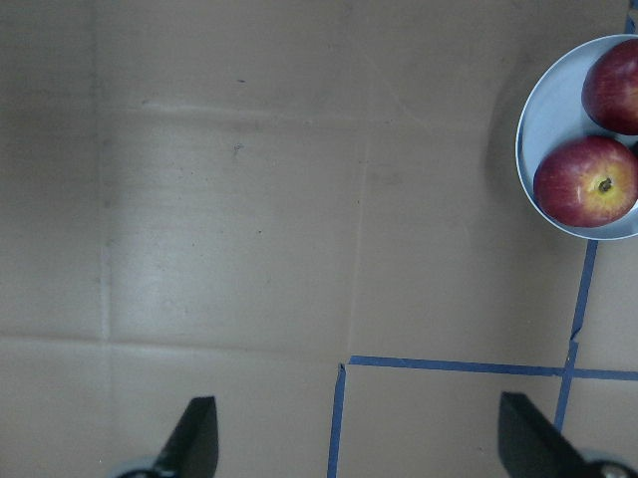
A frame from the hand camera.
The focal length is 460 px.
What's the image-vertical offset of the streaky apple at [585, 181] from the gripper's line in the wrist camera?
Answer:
That's 8.3 cm up, gripper frame.
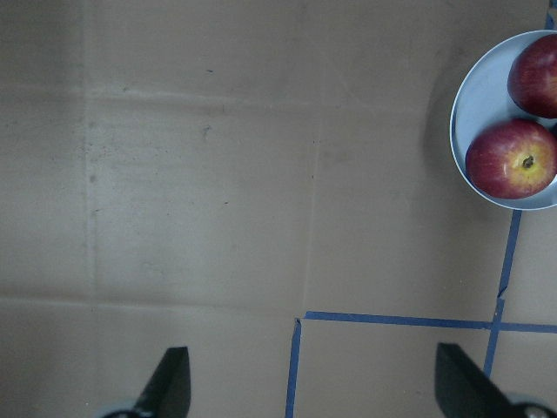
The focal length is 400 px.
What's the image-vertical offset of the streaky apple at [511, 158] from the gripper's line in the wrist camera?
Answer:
That's 8.3 cm up, gripper frame.
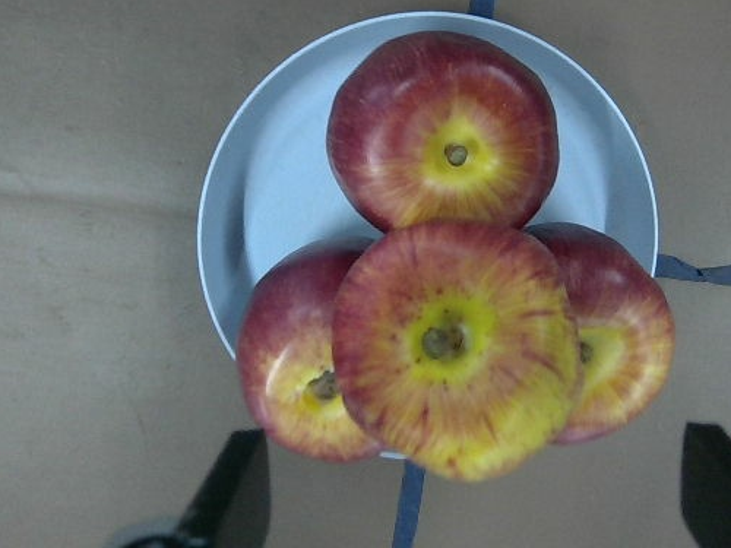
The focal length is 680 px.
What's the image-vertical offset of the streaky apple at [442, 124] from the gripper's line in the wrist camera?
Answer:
That's 7.5 cm up, gripper frame.
